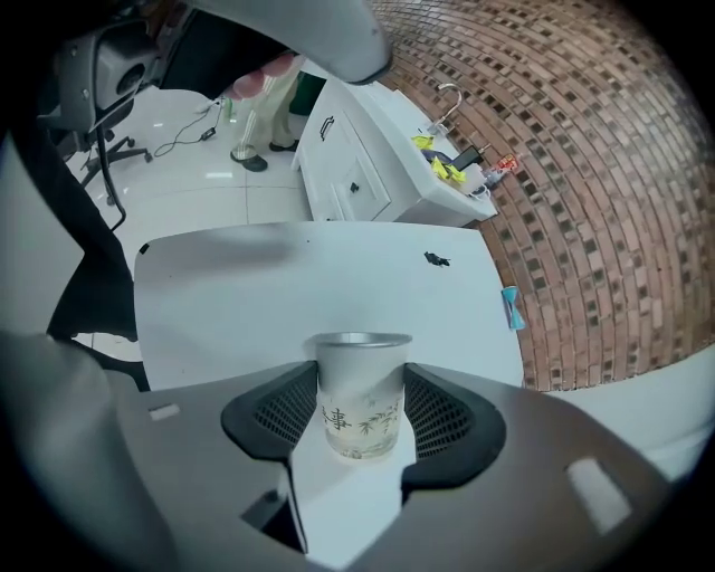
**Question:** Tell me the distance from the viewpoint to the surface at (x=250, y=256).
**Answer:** Approximately 5.0 in

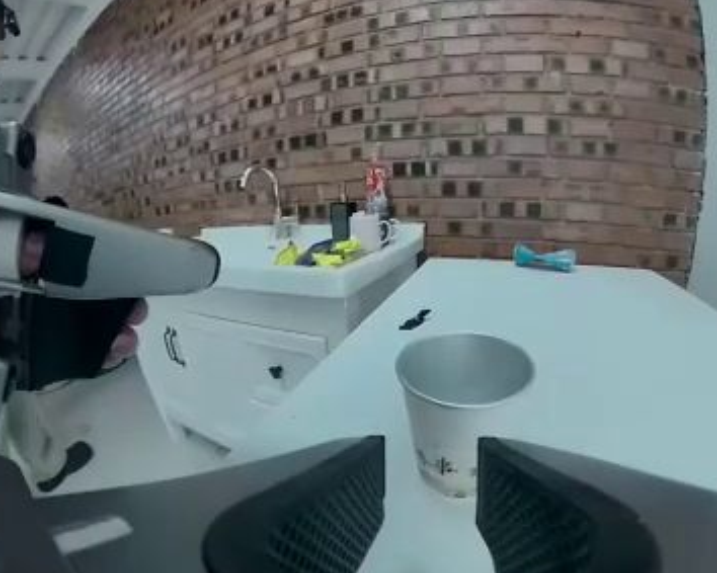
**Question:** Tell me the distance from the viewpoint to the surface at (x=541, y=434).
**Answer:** Approximately 7.5 in

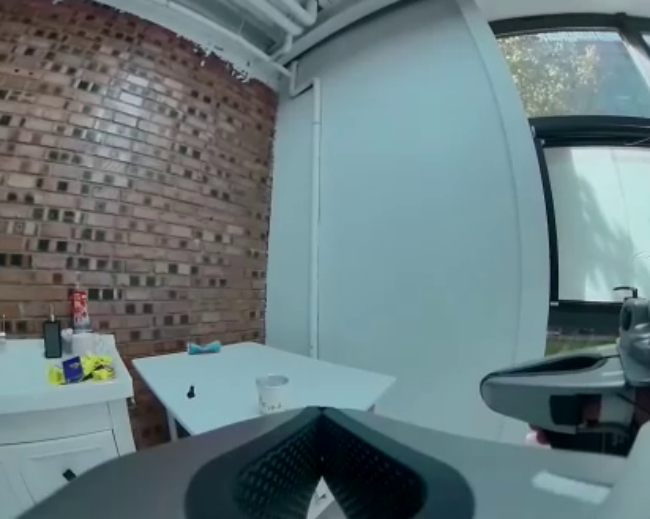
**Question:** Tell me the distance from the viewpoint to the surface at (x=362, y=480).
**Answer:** Approximately 2.4 in

